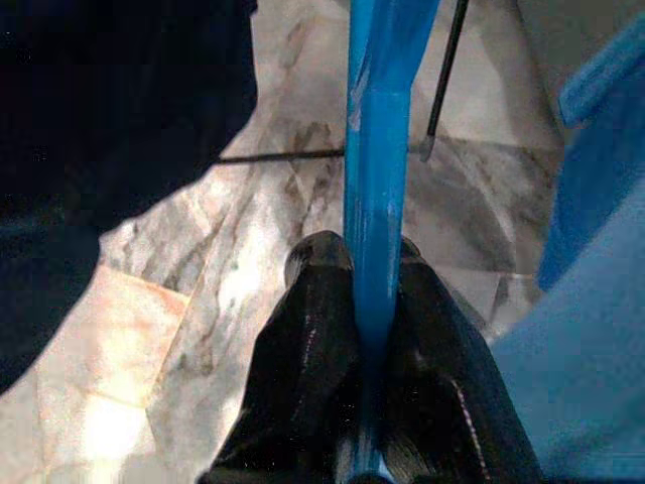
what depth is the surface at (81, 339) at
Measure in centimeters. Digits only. 72.8
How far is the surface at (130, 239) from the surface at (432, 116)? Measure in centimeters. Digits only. 63.6
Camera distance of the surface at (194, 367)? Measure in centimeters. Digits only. 72.2
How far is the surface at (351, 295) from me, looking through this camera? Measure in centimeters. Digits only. 6.7
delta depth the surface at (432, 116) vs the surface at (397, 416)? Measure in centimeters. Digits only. 75.0
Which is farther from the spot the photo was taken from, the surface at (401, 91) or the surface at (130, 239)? surface at (130, 239)
